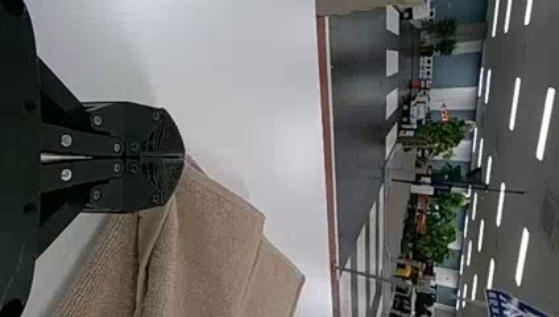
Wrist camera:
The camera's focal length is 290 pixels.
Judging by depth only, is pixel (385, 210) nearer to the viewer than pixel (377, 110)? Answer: no
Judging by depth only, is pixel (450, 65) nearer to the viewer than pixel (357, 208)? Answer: no
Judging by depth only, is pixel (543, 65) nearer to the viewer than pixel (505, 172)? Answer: yes
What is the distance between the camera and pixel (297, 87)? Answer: 49 centimetres or so.
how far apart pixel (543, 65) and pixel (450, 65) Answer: Somewhere around 842 centimetres.
